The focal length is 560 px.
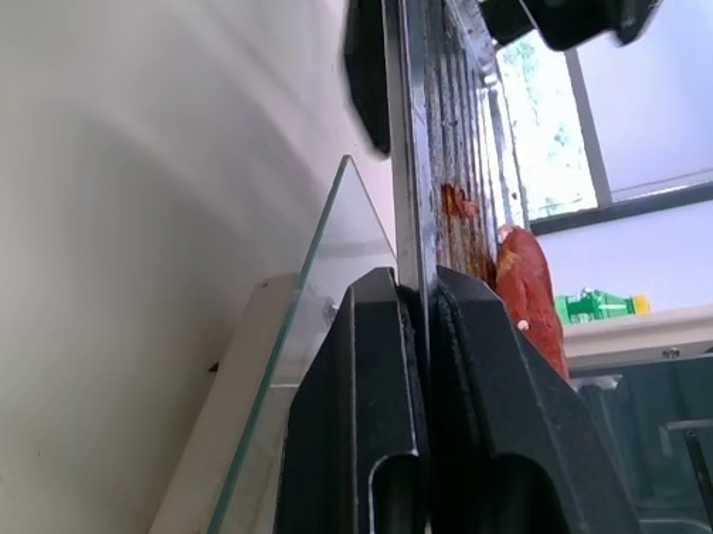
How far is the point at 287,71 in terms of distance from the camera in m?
0.328

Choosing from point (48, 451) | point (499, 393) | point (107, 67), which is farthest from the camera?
point (107, 67)

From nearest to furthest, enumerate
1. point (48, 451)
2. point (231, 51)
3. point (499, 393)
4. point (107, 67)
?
1. point (499, 393)
2. point (48, 451)
3. point (107, 67)
4. point (231, 51)

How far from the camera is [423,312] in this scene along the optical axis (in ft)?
0.247

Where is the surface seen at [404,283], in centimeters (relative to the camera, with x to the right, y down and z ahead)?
(0.7, 0.2, 7.9)

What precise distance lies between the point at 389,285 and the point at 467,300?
0.44 inches

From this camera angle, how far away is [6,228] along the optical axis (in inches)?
5.53

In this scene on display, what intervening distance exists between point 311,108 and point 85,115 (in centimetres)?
19.0

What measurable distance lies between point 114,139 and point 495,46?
139mm

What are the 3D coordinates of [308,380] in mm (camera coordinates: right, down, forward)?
(-6, 14, 68)

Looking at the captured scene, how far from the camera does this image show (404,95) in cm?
8.9

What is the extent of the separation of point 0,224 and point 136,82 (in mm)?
87

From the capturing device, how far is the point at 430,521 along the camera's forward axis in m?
0.067

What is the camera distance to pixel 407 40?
3.64 inches

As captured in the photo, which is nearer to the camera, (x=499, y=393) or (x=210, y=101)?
(x=499, y=393)

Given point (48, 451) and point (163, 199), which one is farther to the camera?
point (163, 199)

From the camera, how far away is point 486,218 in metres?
0.174

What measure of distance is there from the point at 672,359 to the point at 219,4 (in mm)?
283

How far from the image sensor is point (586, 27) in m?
0.193

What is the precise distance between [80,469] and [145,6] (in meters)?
0.175

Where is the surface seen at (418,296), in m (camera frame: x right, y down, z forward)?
(0.008, 0.004, 0.077)

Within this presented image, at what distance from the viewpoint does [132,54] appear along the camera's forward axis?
204mm

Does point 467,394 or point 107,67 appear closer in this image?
point 467,394
